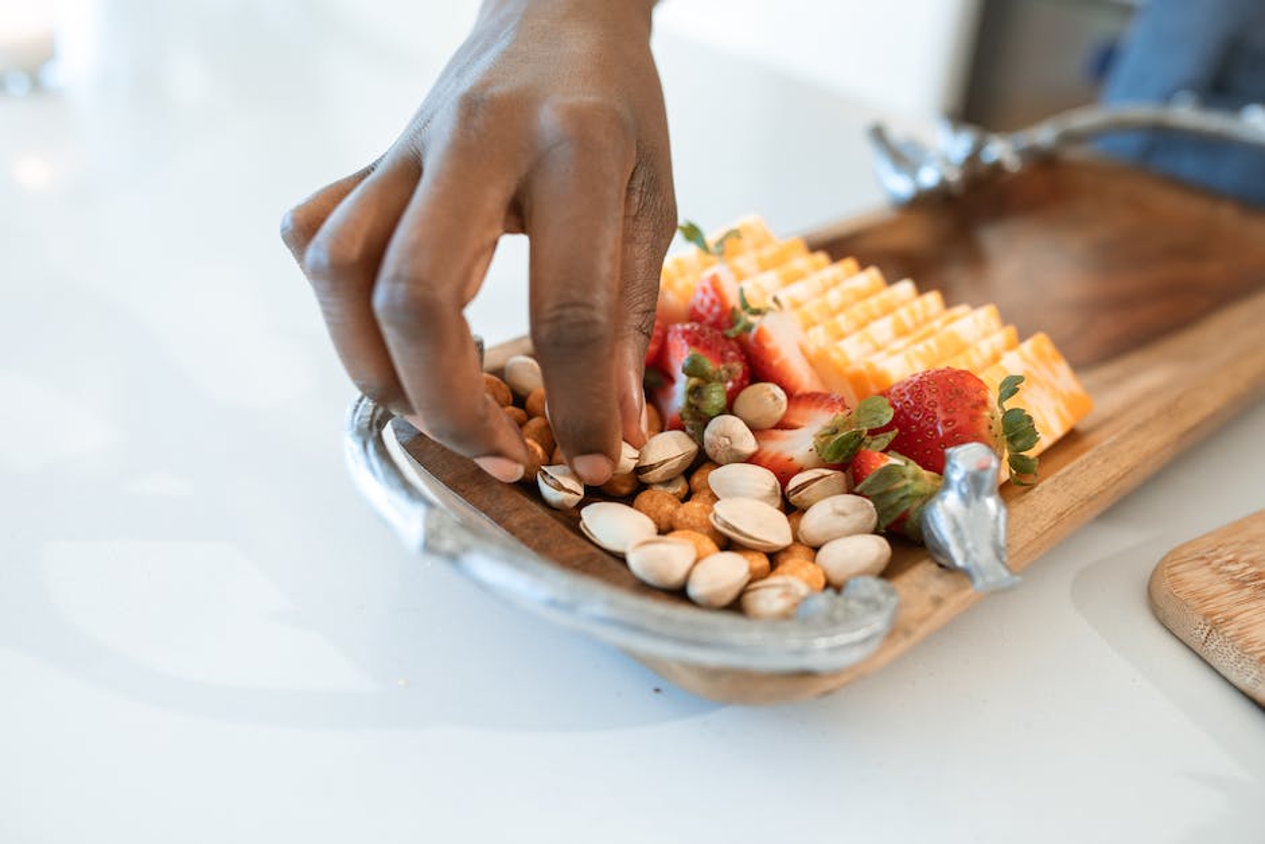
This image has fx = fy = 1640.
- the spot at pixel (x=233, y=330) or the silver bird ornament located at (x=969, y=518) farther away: The spot at pixel (x=233, y=330)
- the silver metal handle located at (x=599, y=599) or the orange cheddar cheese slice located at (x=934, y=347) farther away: The orange cheddar cheese slice
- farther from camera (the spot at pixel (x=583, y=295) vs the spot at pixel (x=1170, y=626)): The spot at pixel (x=1170, y=626)
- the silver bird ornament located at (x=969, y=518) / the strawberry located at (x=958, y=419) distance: 0.047 m
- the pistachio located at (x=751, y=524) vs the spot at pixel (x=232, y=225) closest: The pistachio located at (x=751, y=524)
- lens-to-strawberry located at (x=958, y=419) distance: 0.455 m
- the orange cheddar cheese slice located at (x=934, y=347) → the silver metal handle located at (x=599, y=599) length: 0.182 m
